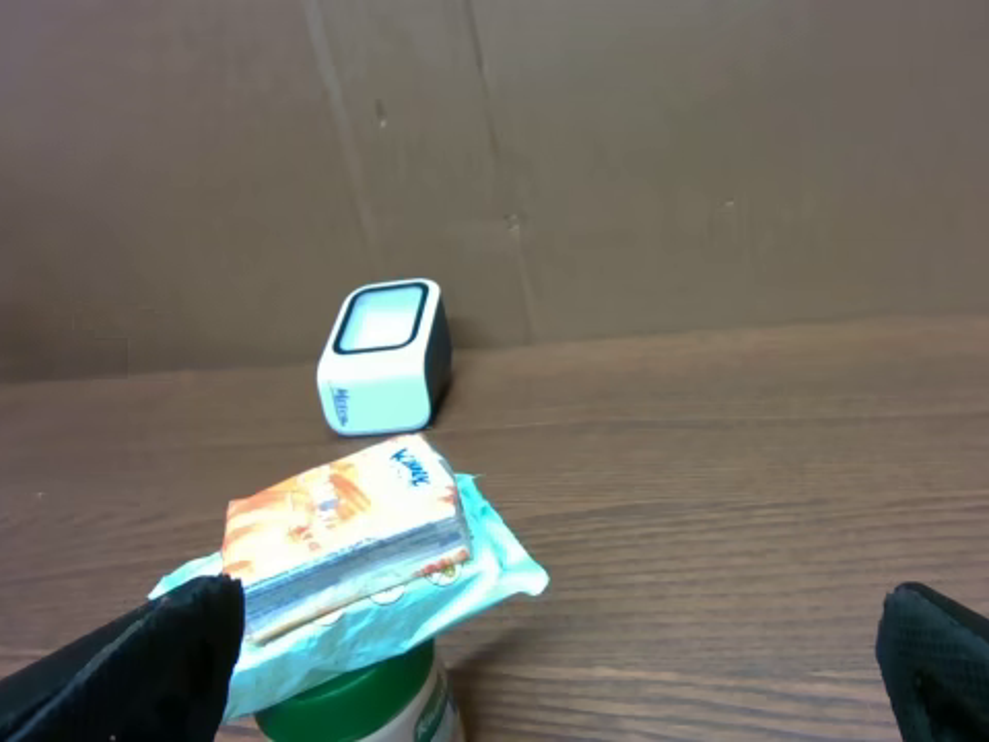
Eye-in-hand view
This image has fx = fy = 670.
Operator: If you spun the picture half a turn, which of the green-lidded jar seen at (388,701) or the white barcode scanner seen at (384,369) would sit lower in the frame?
A: the green-lidded jar
B: the white barcode scanner
Robot: B: the white barcode scanner
Operator: If the image is read out row by row starting from the top, is the green-lidded jar seen at (388,701) reached after the white barcode scanner seen at (384,369)?
A: yes
B: no
Robot: A: yes
